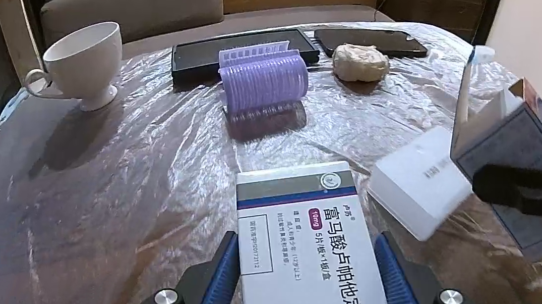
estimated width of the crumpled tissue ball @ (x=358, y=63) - 55 mm
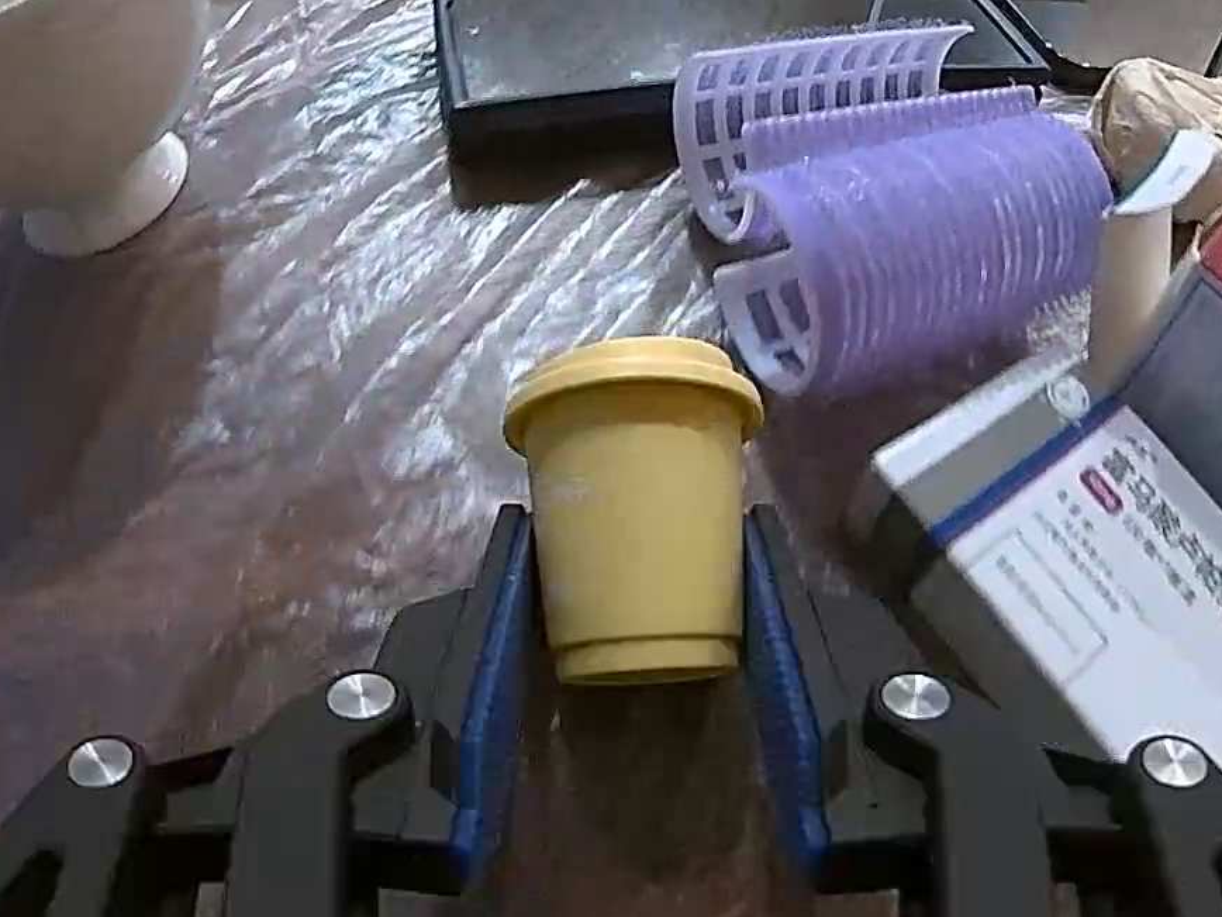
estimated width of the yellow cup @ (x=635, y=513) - 27 mm
